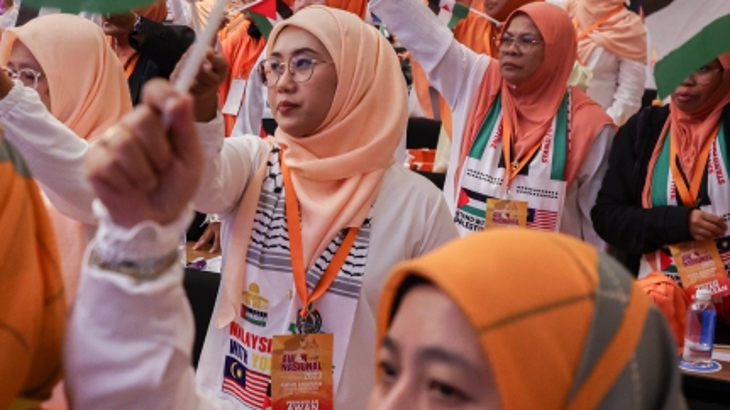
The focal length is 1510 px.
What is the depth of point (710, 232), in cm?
267.8
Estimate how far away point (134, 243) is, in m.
1.358
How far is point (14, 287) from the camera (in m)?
1.388
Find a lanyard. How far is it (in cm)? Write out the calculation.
Position in the image: (297, 249)
Edge pixels: (282, 155), (320, 295)
Apparent size = sqrt((320 - 282)^2 + (295 - 155)^2) = 145 px
Real size ≈ 21.8 cm
Distance = focal length * real size / apparent size = 1510 * 21.8 / 145 = 227.0 cm
